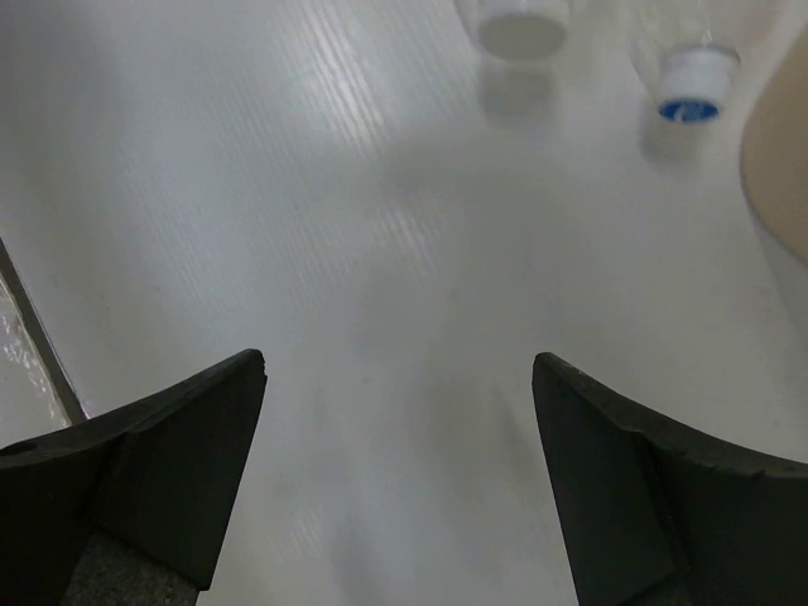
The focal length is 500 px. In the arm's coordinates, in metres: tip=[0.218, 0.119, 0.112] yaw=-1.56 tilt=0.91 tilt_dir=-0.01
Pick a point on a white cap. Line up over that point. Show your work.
White cap: at (697, 72)
Spot straight below the gripper: (400, 344)
Error right in the picture: about 0.130 m
Error up in the picture: about 0.122 m
Picture right, in the arm's axes = (cos(yaw), sin(yaw)) = (cos(-1.56), sin(-1.56)) = (0.011, -1.000)
Picture up, in the arm's axes = (-sin(yaw), cos(yaw)) = (1.000, 0.011)
Move = error right * picture right + error up * picture up = 0.130 * (0.011, -1.000) + 0.122 * (1.000, 0.011) = (0.123, -0.129) m
Goal = tip + move = (0.218, 0.119) + (0.123, -0.129) = (0.341, -0.010) m
Distance to move = sqrt(0.123^2 + (-0.129)^2) = 0.178 m
Lined up before moving (within 0.02 m)? 0.178 >= 0.02, so no
